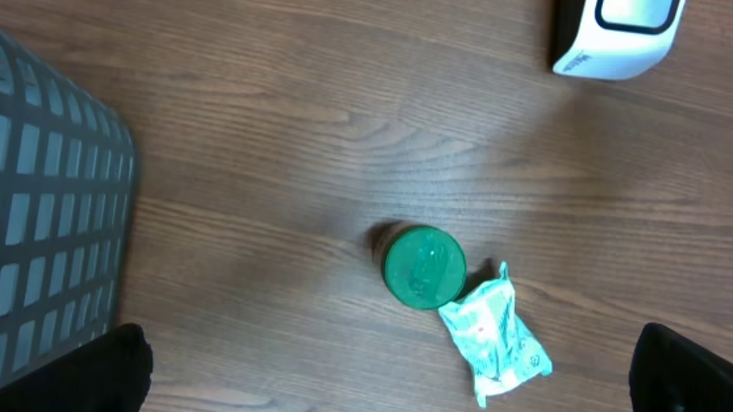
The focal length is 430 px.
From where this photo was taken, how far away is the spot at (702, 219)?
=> 0.444 m
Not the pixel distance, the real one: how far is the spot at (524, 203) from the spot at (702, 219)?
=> 0.194 m
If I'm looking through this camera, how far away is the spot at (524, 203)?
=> 0.429 m
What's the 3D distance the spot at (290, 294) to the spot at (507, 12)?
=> 0.353 m
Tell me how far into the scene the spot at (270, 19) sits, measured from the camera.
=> 0.409 m
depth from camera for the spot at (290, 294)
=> 0.412 m
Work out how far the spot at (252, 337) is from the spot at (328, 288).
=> 0.086 m
